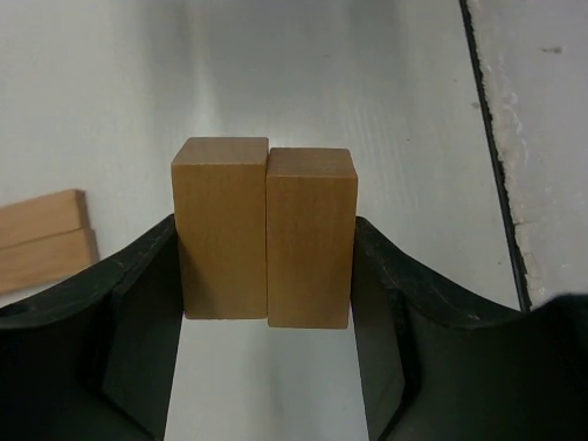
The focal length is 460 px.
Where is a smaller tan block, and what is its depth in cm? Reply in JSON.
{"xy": [53, 259], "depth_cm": 26.3}
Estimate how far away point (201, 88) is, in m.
0.283
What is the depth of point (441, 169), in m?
0.266
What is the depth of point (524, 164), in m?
0.258
